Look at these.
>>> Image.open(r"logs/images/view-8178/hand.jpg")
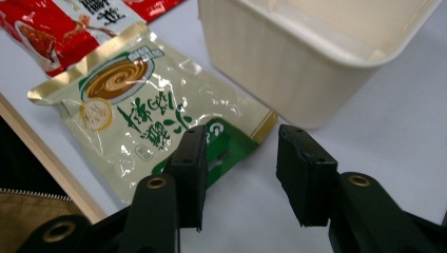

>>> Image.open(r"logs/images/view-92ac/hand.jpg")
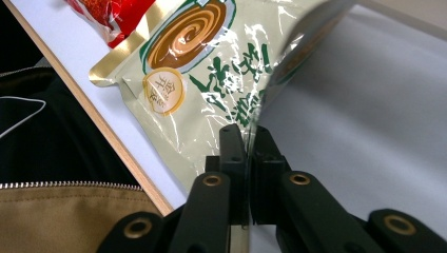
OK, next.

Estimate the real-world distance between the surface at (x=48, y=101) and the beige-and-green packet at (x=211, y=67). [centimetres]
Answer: 24.3 centimeters
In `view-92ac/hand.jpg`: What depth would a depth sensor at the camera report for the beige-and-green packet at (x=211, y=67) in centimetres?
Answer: 13.0 centimeters
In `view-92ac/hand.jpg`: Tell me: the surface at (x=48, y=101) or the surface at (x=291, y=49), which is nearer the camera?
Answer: the surface at (x=291, y=49)
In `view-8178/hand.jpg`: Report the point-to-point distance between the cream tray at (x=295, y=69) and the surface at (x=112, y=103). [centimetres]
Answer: 14.8 centimeters
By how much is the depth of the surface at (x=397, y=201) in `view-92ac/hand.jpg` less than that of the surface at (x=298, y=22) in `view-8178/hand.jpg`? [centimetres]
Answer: 16.0 centimeters
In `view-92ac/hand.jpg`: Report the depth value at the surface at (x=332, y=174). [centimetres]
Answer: 10.6 centimeters
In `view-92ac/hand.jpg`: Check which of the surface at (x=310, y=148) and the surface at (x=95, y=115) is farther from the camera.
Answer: the surface at (x=95, y=115)
